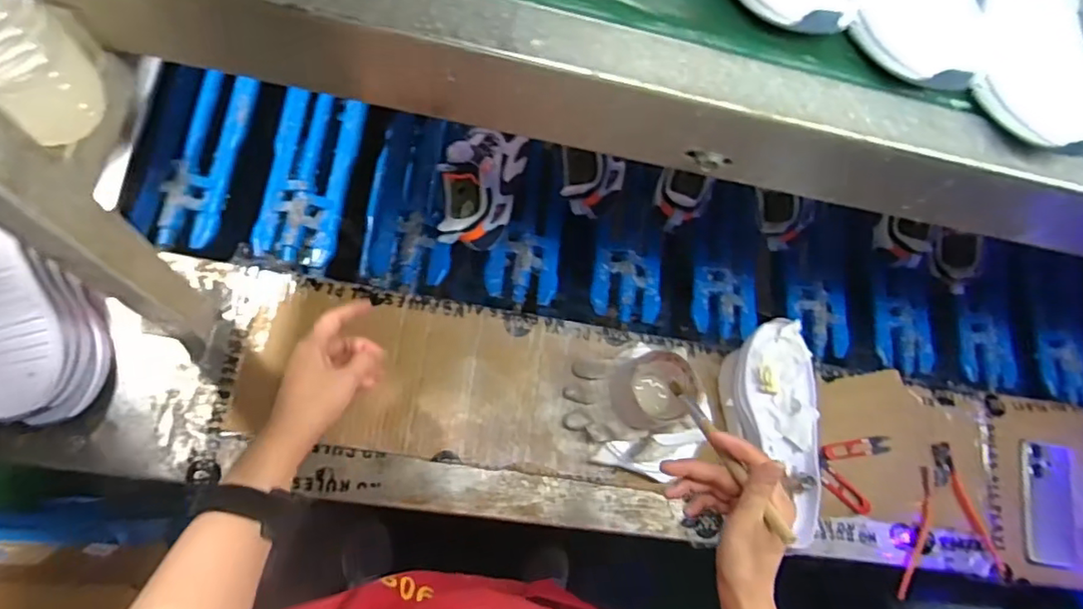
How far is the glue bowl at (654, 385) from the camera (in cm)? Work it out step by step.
Edge pixels: (609, 391), (699, 391)
Actual size across the view ≈ 10.1 cm
Apparent size = 699 - 609 = 90 px
Focal length ≈ 590 px
Distance from the camera = focal length · actual size / apparent size = 590 · 10.1 / 90 = 66.2 cm
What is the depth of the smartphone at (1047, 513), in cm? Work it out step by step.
Edge pixels: (1044, 443), (1053, 567)
Actual size across the view ≈ 15.9 cm
Apparent size = √((1053 - 1044)² + (567 - 443)²) = 124 px
Distance from the camera = focal length · actual size / apparent size = 590 · 15.9 / 124 = 75.7 cm
